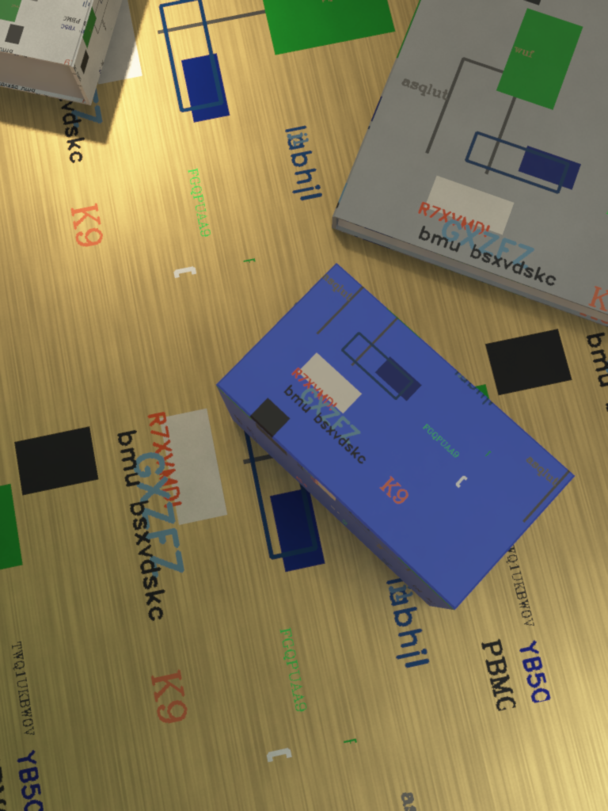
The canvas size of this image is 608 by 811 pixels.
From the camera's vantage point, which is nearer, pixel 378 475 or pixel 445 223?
pixel 378 475

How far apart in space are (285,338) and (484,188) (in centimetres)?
14.3

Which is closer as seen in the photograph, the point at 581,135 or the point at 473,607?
the point at 473,607

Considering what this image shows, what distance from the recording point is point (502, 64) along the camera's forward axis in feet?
1.467

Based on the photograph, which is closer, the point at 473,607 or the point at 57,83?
the point at 473,607

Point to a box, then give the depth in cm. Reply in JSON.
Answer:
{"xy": [392, 439], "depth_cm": 34.9}

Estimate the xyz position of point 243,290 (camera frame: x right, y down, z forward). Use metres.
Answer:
(-0.029, -0.056, 0.442)

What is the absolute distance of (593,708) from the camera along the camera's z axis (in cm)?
40.3

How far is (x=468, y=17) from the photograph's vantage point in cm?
45.2

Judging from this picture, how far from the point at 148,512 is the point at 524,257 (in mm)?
211

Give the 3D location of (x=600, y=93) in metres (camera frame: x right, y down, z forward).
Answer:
(0.144, -0.151, 0.444)

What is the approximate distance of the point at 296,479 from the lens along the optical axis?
42.0 cm

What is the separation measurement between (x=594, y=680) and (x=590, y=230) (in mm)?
206

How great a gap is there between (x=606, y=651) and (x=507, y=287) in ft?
0.569

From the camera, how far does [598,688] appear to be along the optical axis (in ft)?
1.328

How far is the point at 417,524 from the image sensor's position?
0.343 metres

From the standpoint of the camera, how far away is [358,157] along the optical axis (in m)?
0.438

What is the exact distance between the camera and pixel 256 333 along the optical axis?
43.8cm
